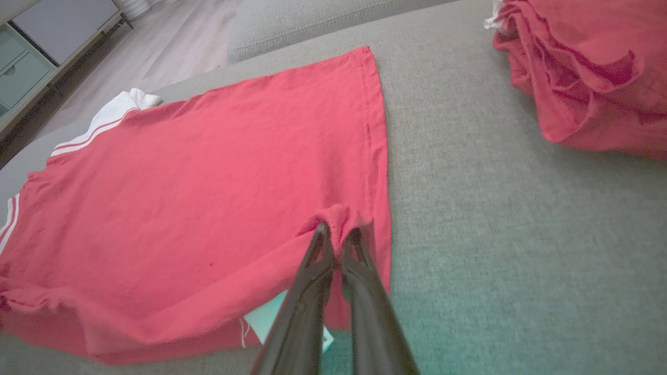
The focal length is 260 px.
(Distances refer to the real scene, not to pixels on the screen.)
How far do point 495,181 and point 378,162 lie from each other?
0.232ft

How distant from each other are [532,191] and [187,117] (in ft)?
1.00

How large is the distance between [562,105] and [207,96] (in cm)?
29.7

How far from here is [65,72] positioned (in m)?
1.75

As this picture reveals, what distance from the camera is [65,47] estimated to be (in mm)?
1697

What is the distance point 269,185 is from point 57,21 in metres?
2.71

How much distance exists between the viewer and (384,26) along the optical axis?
289 millimetres

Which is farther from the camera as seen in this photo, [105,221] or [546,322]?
[105,221]

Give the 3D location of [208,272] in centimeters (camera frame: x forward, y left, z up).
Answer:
(16.4, 8.1, -4.1)

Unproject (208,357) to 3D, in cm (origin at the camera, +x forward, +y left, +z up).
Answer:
(14.5, 7.2, -8.6)

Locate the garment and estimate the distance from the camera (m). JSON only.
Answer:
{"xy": [198, 172], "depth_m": 0.212}

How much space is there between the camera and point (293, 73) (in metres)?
0.25

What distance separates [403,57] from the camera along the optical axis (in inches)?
9.13

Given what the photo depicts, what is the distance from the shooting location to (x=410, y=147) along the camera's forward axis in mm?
174

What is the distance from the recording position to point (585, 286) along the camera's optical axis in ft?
0.38

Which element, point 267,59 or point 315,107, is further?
point 267,59

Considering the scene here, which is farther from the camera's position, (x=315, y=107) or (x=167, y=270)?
(x=315, y=107)

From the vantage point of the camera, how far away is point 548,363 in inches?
4.25
